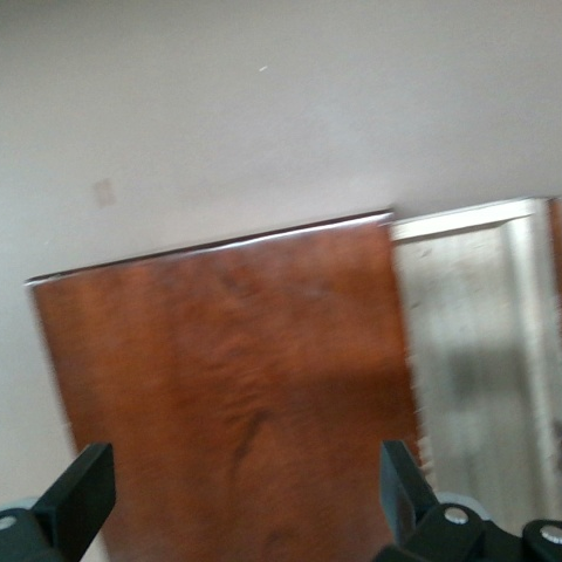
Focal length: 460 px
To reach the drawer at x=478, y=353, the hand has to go right.
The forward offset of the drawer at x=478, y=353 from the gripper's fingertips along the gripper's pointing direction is eighteen centimetres.
